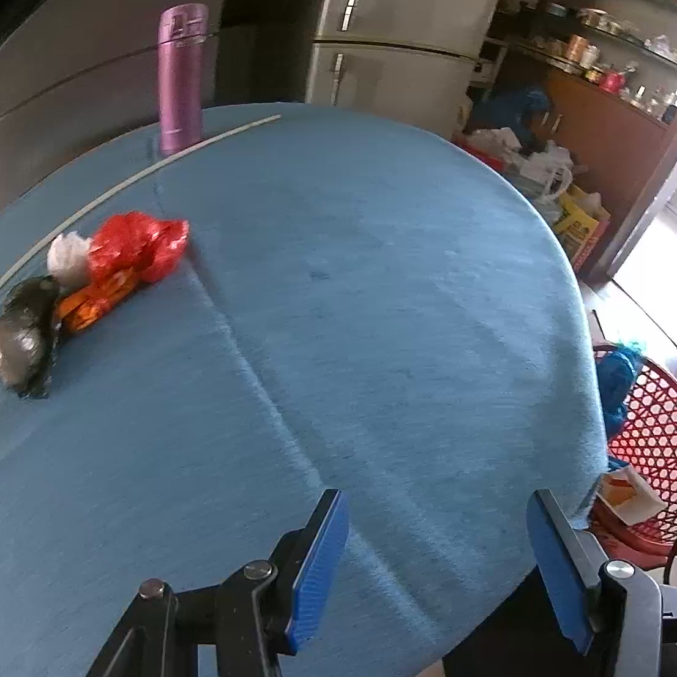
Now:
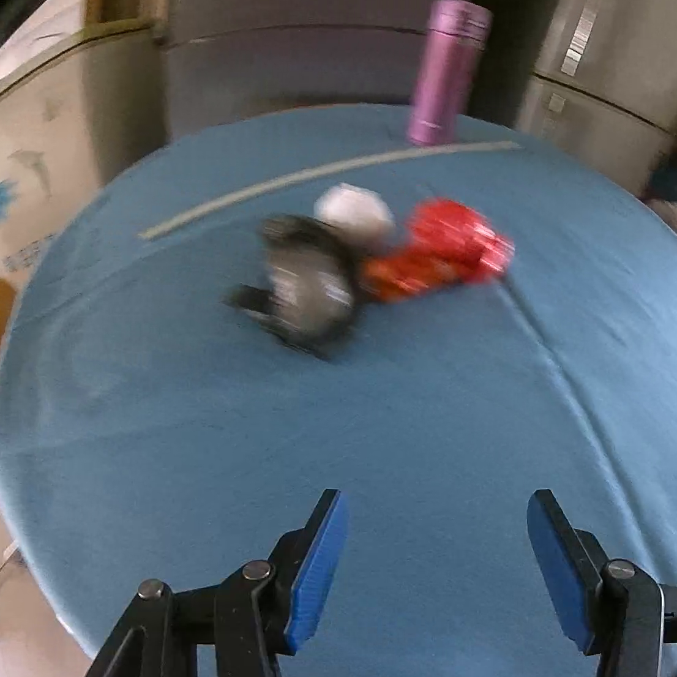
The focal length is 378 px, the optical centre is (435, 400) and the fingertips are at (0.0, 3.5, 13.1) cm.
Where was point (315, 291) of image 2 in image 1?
[12, 348]
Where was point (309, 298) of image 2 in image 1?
[9, 356]
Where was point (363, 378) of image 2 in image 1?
[64, 406]
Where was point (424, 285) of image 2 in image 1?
[104, 302]
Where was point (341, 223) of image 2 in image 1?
[55, 271]
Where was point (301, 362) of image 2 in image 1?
[29, 408]
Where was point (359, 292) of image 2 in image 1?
[52, 333]
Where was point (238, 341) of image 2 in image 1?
[2, 405]
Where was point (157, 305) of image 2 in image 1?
out of view
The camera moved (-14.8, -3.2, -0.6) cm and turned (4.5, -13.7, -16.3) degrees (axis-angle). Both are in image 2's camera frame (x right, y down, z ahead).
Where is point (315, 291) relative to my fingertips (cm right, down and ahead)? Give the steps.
In image 1: (12, 348)
Lens distortion: too large to triangulate
Depth by eye ~ 17.9 cm
Right of the camera ~ -6.1 cm
Down from the camera ~ -5.6 cm
Offset = (right, down, depth) - fingertips = (-6.1, -5.6, 17.9) - (0.0, 3.5, 13.1) = (-6.1, -9.1, 4.8) cm
Between the fingers? no
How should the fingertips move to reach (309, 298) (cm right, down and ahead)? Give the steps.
In image 1: (9, 356)
Lens distortion: too large to triangulate
Depth by eye ~ 17.8 cm
Right of the camera ~ -6.3 cm
Down from the camera ~ -5.2 cm
Offset = (right, down, depth) - fingertips = (-6.3, -5.2, 17.8) - (0.0, 3.5, 13.1) = (-6.3, -8.7, 4.7) cm
Between the fingers? no
